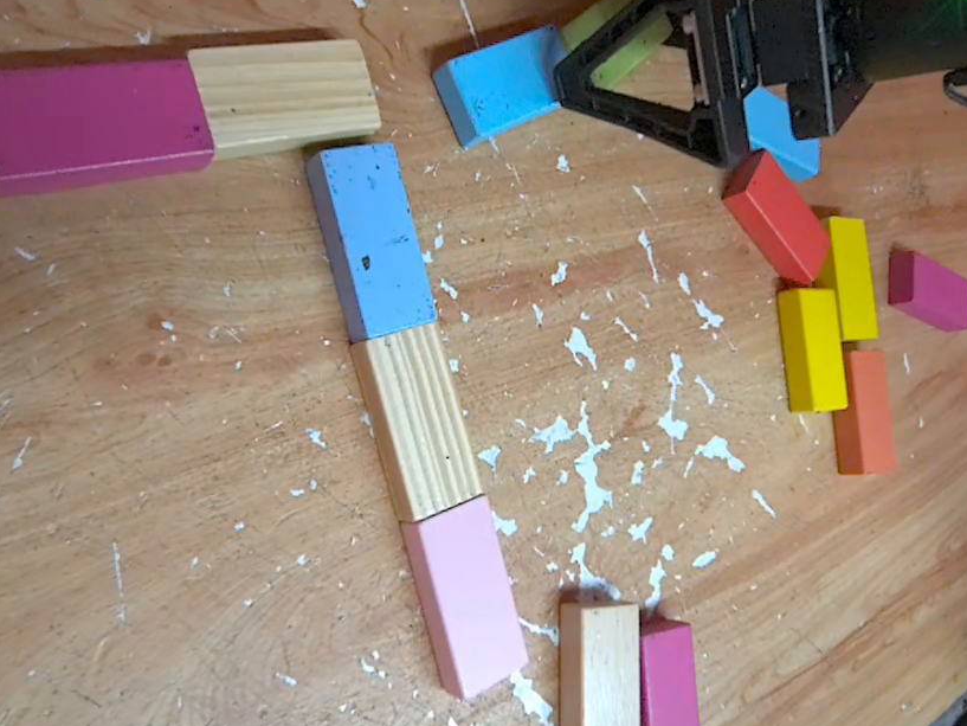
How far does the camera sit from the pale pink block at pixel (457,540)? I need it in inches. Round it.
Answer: ~11 in
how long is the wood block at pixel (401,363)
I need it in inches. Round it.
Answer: ~2 in
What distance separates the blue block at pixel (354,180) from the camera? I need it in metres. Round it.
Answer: ~0.27 m
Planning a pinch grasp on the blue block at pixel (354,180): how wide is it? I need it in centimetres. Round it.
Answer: ~3 cm
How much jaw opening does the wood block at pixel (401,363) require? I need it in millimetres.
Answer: ~30 mm
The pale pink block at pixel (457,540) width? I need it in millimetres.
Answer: ~32 mm
